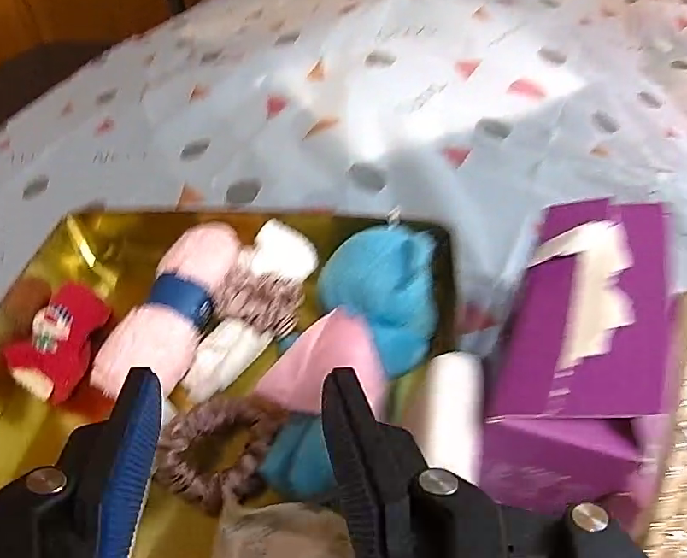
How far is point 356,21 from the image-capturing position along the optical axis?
54.7 cm

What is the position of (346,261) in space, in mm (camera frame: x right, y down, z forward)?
(2, -9, 281)

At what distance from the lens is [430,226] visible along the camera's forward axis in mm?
302

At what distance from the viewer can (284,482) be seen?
23.7 cm

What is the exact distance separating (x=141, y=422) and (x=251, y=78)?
49.7 cm

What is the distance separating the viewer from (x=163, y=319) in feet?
0.931

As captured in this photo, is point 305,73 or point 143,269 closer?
point 143,269

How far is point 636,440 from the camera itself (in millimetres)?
150

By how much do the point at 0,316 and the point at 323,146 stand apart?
28.9 centimetres

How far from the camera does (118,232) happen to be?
14.19 inches

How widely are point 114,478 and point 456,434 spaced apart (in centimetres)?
12.3

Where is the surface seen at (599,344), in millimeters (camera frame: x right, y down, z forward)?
(84, 22, 156)

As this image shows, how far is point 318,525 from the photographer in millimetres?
217

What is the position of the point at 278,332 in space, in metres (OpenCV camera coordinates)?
(-0.037, 0.031, 0.295)

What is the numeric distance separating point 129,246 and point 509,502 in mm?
312

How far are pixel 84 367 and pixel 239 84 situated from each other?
13.85 inches

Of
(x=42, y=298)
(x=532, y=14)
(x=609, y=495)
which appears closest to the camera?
(x=609, y=495)

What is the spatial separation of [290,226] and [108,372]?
0.141 meters

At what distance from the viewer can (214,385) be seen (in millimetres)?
284

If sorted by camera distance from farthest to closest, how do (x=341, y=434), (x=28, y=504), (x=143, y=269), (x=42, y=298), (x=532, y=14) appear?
(x=532, y=14)
(x=143, y=269)
(x=42, y=298)
(x=341, y=434)
(x=28, y=504)

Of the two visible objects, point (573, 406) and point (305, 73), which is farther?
point (305, 73)

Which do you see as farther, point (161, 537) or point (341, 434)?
point (161, 537)

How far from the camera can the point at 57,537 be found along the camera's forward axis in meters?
0.065
